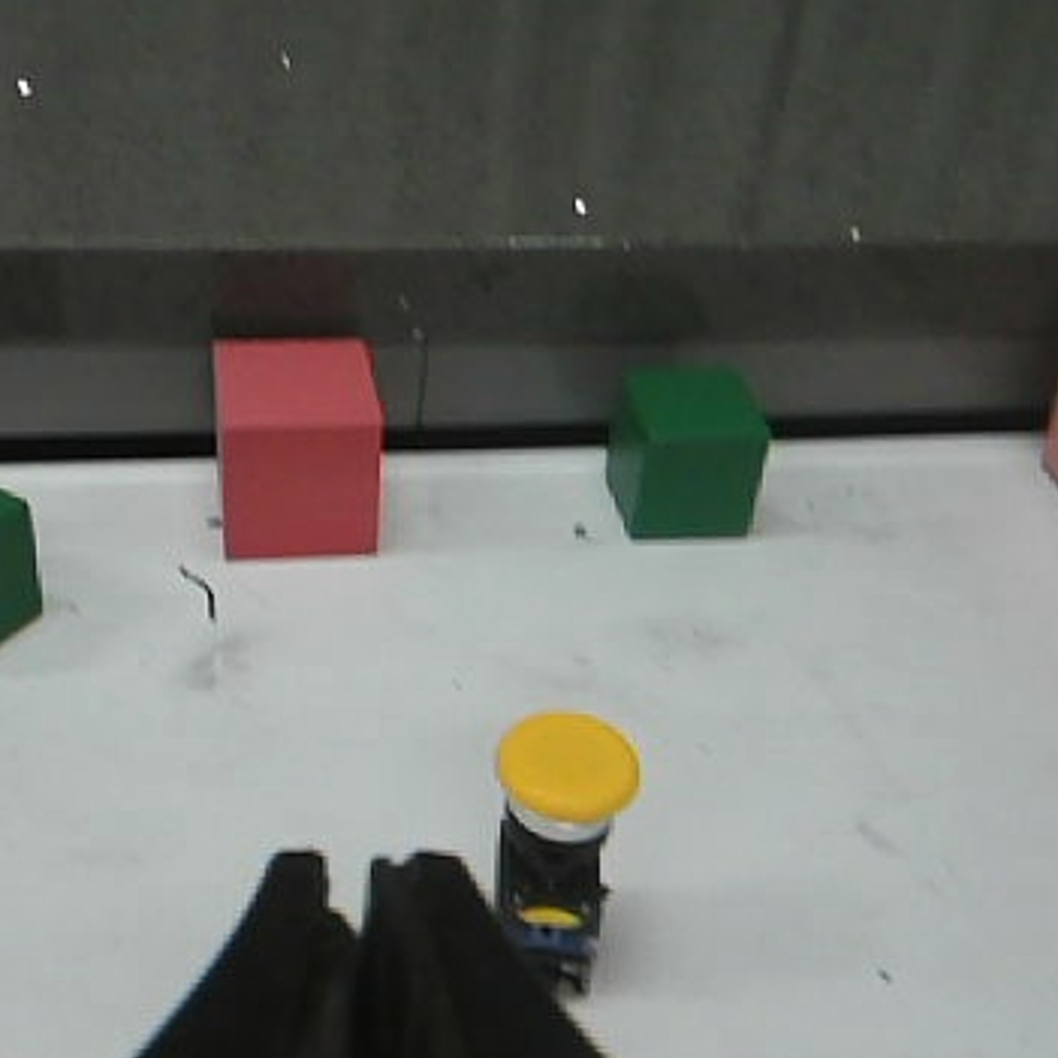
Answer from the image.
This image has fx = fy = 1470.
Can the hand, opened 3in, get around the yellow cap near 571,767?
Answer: Yep
